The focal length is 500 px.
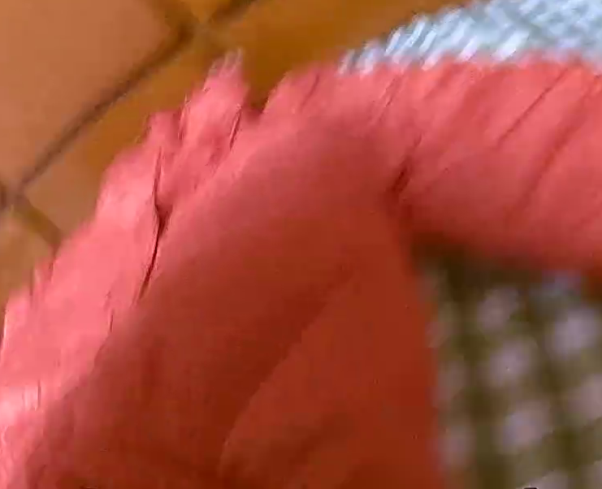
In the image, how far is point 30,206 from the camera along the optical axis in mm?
696

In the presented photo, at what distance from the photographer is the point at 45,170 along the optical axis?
2.159ft

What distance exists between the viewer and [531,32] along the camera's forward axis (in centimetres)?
34.6

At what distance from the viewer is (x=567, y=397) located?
161mm

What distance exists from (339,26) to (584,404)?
49.2cm

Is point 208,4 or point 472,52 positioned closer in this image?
point 472,52

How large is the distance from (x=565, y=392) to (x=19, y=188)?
74.8 centimetres

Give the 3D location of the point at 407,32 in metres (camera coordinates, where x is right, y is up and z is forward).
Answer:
(0.103, 0.218, 0.464)

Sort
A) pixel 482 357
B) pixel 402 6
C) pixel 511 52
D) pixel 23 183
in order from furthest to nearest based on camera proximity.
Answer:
1. pixel 23 183
2. pixel 402 6
3. pixel 511 52
4. pixel 482 357

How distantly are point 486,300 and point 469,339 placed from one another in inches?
0.86

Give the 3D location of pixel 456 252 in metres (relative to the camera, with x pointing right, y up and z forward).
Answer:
(0.077, -0.002, 0.241)

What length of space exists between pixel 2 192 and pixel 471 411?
74.2 cm

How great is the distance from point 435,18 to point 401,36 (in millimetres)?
40

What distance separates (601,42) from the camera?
309 mm

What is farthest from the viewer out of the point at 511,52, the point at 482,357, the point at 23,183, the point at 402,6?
the point at 23,183

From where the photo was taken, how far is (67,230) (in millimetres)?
728

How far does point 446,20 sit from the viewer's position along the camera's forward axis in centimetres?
42.2

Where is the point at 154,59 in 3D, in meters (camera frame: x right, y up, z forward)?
(-0.174, 0.233, 0.564)

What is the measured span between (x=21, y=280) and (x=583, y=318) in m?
0.865

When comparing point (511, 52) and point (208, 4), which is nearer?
point (511, 52)

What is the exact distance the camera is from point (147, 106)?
0.605m

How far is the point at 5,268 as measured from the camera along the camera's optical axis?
2.536 ft

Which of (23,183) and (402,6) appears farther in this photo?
(23,183)
